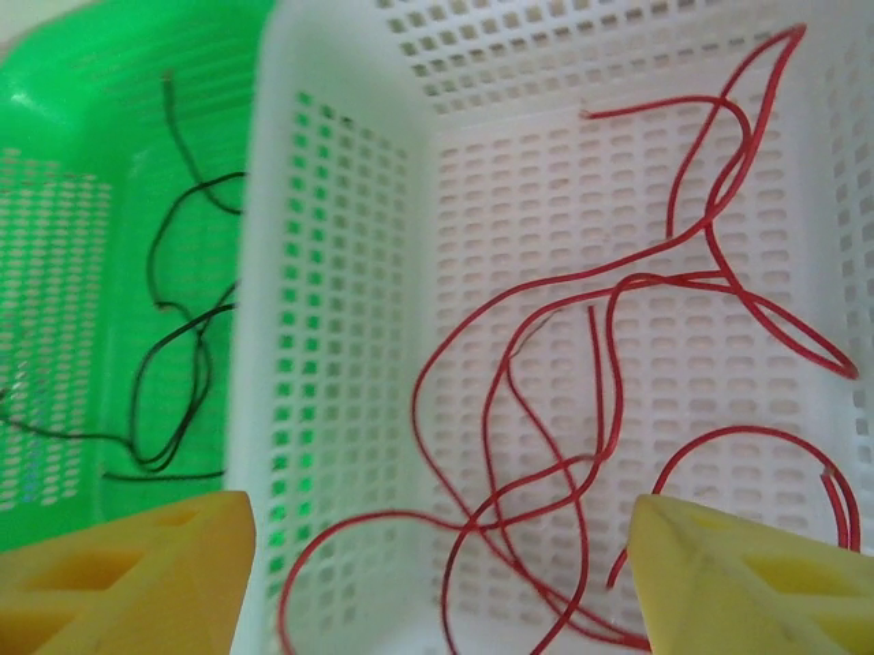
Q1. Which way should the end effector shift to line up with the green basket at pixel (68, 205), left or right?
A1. left

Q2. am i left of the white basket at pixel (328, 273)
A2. Nope.

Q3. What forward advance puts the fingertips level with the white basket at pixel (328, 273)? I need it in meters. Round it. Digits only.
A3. 0.17

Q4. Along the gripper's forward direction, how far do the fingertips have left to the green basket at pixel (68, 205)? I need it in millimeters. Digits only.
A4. 317

